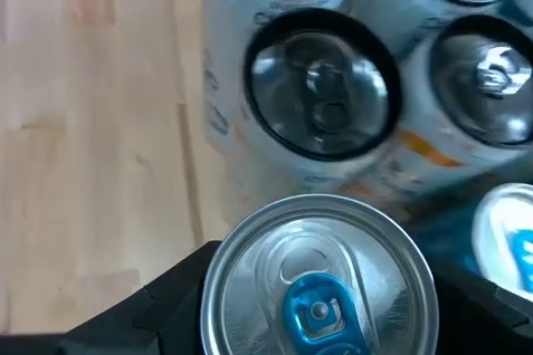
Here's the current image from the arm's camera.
Is the slim energy drink can at (x=317, y=115) at a distance of at most 3cm from the gripper's fingertips, in a straight line? Yes or no?
No
Thinking about the slim energy drink can at (x=317, y=115), would the blue-and-silver beverage can at (x=320, y=323) need to go farther away from the camera or closer to the camera to end up in the same spot?
Farther
If the robot picked up the slim energy drink can at (x=317, y=115) and carried it over to the blue-and-silver beverage can at (x=320, y=323), would it move up or down in the image?
Down
